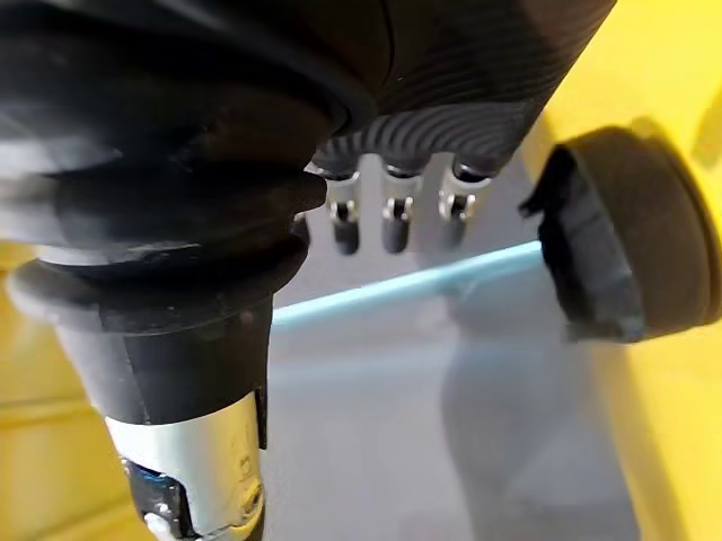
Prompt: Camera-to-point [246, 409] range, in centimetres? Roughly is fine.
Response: 8 centimeters

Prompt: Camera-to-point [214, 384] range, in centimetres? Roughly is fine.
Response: 7 centimeters

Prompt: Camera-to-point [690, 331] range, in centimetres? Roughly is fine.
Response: 21 centimeters

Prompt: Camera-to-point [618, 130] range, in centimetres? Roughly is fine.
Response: 21 centimeters

